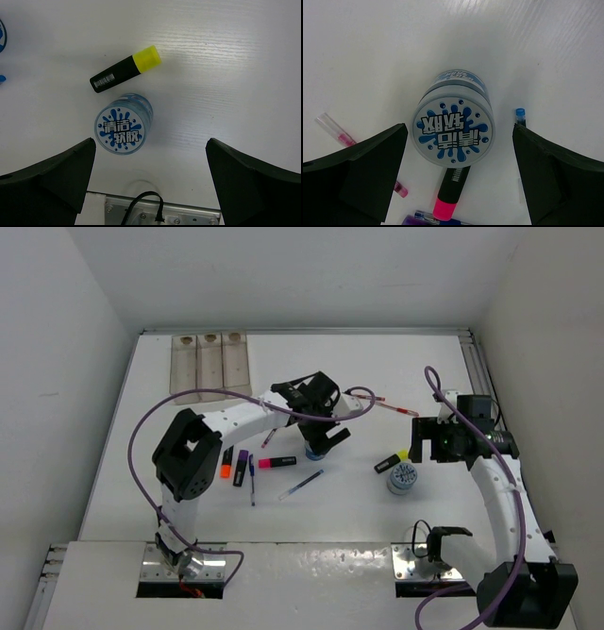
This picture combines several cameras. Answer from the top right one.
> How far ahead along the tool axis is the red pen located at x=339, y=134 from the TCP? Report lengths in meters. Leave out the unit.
0.040
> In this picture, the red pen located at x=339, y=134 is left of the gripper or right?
left
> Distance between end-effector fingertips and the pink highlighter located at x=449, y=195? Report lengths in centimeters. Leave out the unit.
13.2
